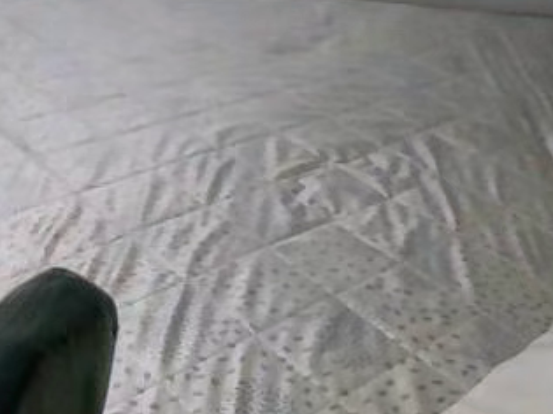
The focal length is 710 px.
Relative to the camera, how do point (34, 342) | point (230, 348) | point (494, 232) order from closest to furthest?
1. point (34, 342)
2. point (230, 348)
3. point (494, 232)

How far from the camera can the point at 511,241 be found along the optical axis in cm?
80.0

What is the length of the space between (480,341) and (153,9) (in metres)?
0.878

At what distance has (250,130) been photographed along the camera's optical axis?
0.954m

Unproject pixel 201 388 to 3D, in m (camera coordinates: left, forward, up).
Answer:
(0.062, 0.571, -0.147)

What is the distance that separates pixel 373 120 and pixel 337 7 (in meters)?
0.457

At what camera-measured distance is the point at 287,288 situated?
691 mm

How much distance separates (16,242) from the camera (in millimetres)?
711

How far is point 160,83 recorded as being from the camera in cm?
105.0

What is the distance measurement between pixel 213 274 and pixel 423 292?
0.681 ft

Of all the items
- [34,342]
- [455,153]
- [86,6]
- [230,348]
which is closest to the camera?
[34,342]

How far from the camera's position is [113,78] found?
1.045 metres

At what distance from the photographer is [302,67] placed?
114.5cm

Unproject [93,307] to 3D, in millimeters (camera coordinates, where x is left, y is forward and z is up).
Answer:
(24, 95, -13)

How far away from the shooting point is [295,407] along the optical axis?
0.564 metres

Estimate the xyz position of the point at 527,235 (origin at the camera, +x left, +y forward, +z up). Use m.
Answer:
(-0.283, 0.814, -0.034)

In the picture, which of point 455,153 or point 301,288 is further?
point 455,153

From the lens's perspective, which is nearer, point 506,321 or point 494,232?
point 506,321

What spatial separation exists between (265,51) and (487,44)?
1.353 ft

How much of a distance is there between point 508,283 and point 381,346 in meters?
0.182

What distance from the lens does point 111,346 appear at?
0.105 metres

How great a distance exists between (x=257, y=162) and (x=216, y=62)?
0.299m
